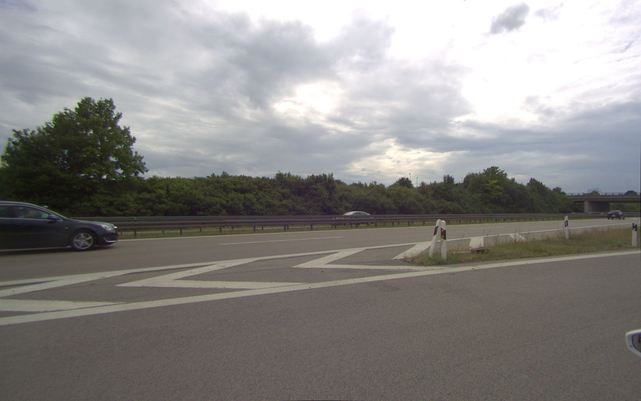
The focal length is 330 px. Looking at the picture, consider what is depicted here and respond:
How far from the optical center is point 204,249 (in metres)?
10.1

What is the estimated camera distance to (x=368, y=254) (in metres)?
9.50

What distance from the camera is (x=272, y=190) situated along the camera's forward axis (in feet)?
139

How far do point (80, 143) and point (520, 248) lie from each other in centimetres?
3459

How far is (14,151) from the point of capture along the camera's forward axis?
89.6 feet

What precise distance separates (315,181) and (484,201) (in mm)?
49517

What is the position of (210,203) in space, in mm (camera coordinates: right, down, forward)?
(-12064, 59, 35118)

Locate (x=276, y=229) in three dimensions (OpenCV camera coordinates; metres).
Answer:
(-2.61, 1.45, 18.54)

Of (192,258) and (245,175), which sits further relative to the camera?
(245,175)

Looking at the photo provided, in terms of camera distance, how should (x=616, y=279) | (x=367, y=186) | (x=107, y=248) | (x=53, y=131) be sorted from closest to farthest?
1. (x=616, y=279)
2. (x=107, y=248)
3. (x=53, y=131)
4. (x=367, y=186)

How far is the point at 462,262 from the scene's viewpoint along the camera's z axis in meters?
8.29

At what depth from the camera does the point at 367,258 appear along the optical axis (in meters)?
8.65

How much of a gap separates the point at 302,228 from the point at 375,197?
3392cm

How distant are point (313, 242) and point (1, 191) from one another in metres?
30.1

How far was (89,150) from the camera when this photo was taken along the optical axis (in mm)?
29133

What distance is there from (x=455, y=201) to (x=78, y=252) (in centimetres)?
7019

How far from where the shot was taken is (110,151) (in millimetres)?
30930

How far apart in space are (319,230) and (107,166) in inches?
923

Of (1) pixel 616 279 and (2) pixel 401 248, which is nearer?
(1) pixel 616 279

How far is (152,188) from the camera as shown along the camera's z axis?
3525 cm

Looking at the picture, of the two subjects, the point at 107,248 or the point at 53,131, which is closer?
the point at 107,248

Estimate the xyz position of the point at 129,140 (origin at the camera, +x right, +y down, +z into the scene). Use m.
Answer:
(-20.78, -6.45, 35.32)

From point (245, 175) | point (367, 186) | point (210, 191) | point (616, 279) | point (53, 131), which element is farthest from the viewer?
point (367, 186)
